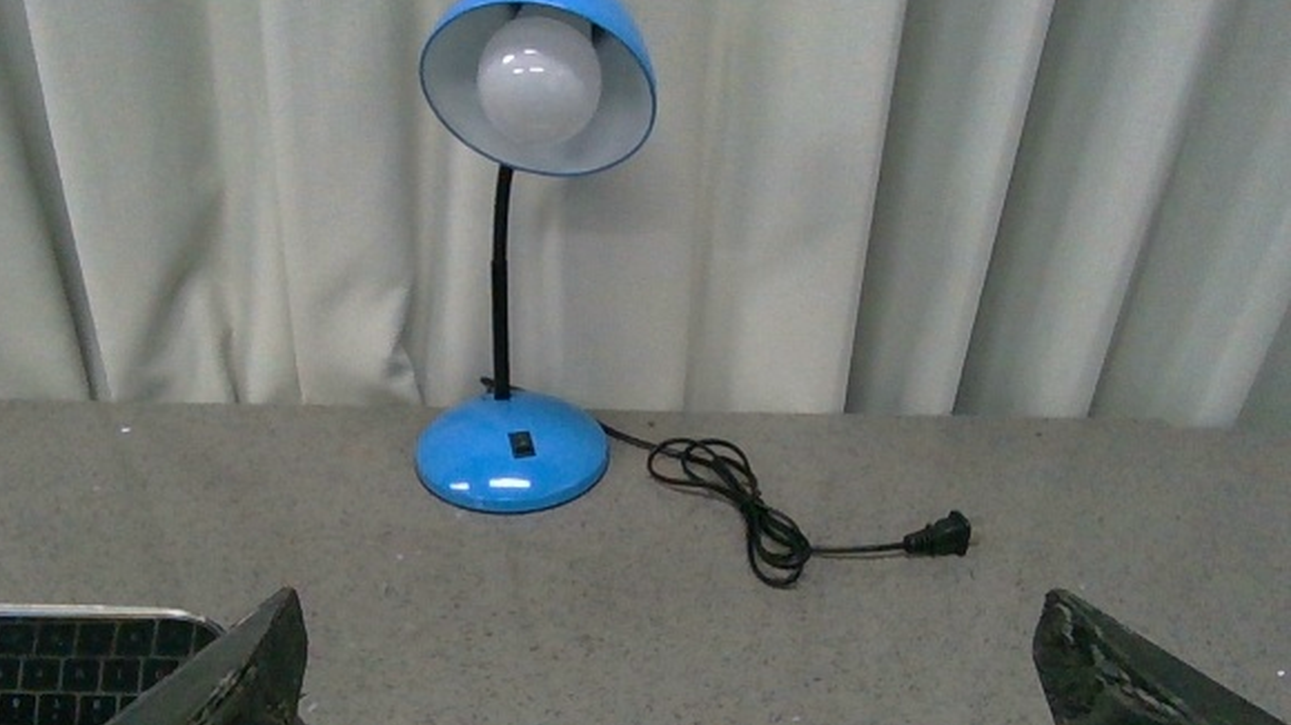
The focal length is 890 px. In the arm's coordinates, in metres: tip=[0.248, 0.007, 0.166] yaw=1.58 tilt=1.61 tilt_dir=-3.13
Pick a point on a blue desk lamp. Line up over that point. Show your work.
Blue desk lamp: pixel (537, 70)
Going straight down, the gripper lands: below the picture
Gap right in the picture ≈ -0.028 m
Gap up in the picture ≈ 0.345 m
Picture right, in the arm's axes = (cos(yaw), sin(yaw)) = (cos(1.58), sin(1.58)) = (-0.009, 1.000)
Picture up, in the arm's axes = (-sin(yaw), cos(yaw)) = (-1.000, -0.009)
Move = gap right × picture right + gap up × picture up = -0.028 × (-0.009, 1.000) + 0.345 × (-1.000, -0.009) = (-0.345, -0.031) m
Goal = tip + move = (0.248, 0.007) + (-0.345, -0.031) = (-0.097, -0.024) m
Length of the move = √((-0.345)² + (-0.031)²) = 0.346 m
Lined up before moving (within 0.02 m)? 0.346 ≥ 0.02, so no
